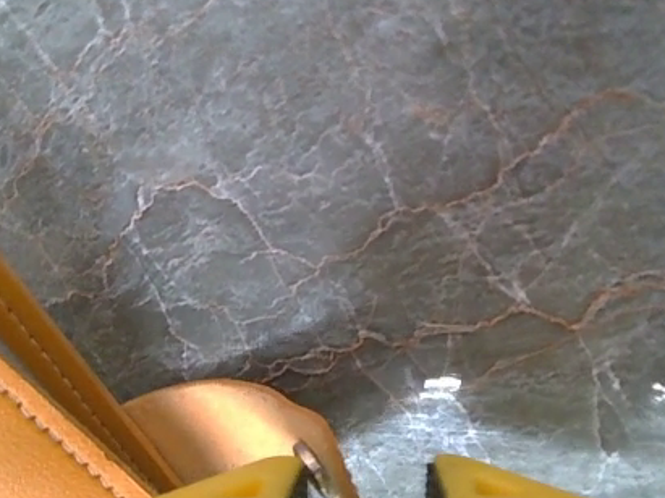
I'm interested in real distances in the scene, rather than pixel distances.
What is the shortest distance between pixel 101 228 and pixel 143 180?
0.046ft

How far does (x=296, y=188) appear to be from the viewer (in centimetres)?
9.9

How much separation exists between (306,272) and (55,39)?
0.056m

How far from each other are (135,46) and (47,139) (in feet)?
0.084

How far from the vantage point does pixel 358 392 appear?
0.108m

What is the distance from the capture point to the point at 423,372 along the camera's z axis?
0.103 m

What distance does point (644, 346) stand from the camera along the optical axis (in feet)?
0.292

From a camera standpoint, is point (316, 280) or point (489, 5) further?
point (316, 280)

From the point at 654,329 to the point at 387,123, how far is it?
0.158 feet

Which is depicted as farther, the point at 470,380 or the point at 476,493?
the point at 470,380

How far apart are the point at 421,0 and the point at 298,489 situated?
68 mm

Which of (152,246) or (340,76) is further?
(152,246)

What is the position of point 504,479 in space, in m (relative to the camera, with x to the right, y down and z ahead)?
(0.022, 0.029, 0.079)

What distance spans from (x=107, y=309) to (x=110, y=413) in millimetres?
26

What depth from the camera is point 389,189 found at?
9.4cm

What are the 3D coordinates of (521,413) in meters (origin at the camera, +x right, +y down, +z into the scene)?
(0.030, 0.026, 0.099)

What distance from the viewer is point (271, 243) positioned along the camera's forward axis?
10.4 cm

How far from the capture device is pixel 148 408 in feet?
0.357

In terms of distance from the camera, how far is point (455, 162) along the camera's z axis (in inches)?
3.51

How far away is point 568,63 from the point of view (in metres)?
0.080

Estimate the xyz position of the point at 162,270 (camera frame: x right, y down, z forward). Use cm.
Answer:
(-3.0, 0.4, 11.3)
